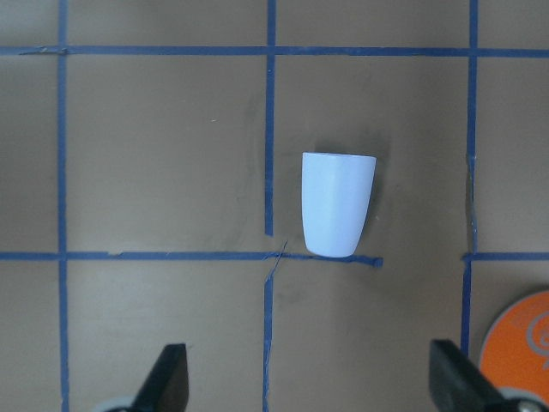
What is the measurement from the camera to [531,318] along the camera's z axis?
0.452 m

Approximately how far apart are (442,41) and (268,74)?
204 mm

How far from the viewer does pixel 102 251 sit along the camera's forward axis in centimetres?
47.1

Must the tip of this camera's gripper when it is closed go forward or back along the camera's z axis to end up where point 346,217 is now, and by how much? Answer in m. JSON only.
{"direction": "forward", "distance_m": 0.251}

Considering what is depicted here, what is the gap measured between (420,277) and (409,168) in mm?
131

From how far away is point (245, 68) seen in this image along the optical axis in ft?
1.510

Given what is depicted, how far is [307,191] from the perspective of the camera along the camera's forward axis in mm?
420

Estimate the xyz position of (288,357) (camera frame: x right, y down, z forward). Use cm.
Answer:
(1.6, 18.1, 48.1)

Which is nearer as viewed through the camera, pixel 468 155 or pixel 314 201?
pixel 314 201

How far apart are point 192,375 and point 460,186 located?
0.392 metres

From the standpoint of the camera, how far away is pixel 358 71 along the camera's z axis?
1.515 ft

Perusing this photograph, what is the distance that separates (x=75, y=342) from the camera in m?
0.477

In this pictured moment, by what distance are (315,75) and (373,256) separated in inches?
8.77

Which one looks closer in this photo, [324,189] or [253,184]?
[324,189]

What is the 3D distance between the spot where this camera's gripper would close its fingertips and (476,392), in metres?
0.066

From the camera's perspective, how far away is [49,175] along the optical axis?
0.465 metres

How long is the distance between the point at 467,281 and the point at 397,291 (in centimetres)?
8.4

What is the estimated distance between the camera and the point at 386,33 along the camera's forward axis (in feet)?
1.507

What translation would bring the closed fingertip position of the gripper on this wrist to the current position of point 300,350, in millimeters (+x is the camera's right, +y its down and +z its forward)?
(18, 115, 321)

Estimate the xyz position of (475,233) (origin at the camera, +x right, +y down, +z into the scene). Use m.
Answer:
(0.238, 0.031, 0.474)

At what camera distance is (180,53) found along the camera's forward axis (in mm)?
459

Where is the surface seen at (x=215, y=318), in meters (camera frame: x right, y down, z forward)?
(-0.072, 0.132, 0.477)

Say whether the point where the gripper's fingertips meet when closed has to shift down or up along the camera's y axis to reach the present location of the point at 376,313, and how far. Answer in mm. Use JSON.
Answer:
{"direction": "down", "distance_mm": 70}

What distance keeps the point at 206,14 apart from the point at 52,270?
35.0 cm
